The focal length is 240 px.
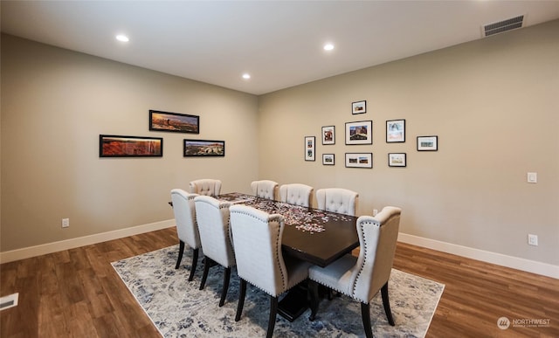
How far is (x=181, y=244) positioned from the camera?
2.97m

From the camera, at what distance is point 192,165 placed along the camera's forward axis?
4.95m

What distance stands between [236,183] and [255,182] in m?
1.90

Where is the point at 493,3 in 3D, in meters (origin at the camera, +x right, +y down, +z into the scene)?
(2.15, -1.67, 2.40)

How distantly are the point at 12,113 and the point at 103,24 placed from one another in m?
1.76

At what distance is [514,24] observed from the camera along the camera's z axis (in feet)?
9.11

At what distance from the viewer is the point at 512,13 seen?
257cm

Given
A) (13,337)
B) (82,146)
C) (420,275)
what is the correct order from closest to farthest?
(13,337), (420,275), (82,146)

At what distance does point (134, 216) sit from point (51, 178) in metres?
1.27

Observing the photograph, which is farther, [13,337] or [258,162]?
[258,162]

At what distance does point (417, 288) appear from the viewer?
2.51 metres

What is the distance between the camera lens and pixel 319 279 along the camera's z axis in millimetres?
1957

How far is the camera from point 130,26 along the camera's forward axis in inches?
112

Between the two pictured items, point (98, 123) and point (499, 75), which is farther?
point (98, 123)

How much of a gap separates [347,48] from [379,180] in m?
2.16

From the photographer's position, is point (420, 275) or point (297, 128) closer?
point (420, 275)

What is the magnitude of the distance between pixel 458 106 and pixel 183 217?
388 cm

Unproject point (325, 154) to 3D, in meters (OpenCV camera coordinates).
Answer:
(0.92, -0.30, 4.81)

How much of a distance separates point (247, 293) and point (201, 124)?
3.68 m

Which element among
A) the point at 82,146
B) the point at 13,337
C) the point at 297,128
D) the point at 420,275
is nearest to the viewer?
the point at 13,337

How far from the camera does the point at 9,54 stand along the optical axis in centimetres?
309

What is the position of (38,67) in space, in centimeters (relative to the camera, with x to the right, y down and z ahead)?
(-332, -140, 330)

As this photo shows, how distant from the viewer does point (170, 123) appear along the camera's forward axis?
4.60 m
